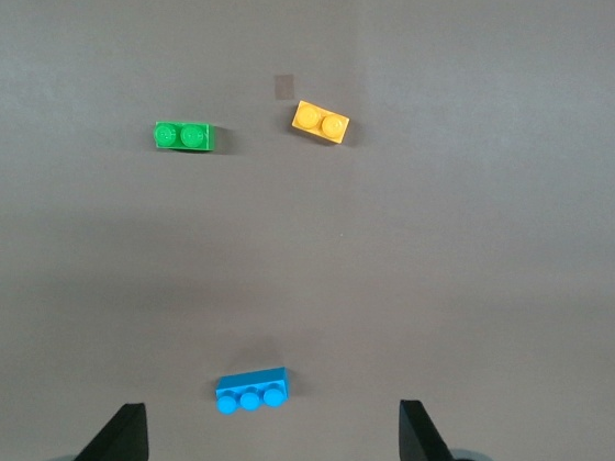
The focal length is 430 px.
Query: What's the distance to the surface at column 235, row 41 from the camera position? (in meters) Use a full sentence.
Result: The distance from the camera to the surface at column 235, row 41 is 0.527 m.
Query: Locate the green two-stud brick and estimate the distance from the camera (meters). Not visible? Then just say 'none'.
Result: column 186, row 137, 0.493 m
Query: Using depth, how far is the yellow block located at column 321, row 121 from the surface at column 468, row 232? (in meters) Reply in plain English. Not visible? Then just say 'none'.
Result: Straight-line distance, the yellow block located at column 321, row 121 to the surface at column 468, row 232: 0.245 m.
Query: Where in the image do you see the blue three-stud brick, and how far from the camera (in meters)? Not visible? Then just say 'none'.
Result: column 250, row 392, 0.555 m
